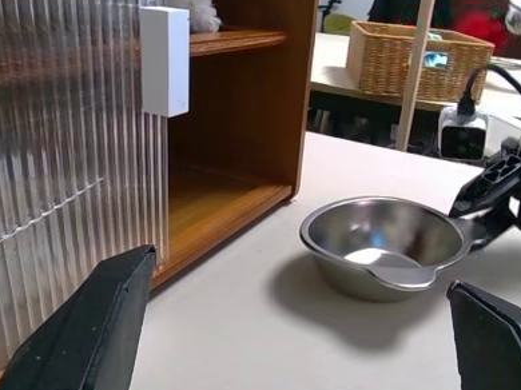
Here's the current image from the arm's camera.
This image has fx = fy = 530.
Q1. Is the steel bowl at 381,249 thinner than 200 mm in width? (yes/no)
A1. Yes

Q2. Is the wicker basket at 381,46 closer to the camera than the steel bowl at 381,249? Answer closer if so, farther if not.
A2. farther

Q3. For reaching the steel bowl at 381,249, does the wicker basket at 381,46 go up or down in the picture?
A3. down

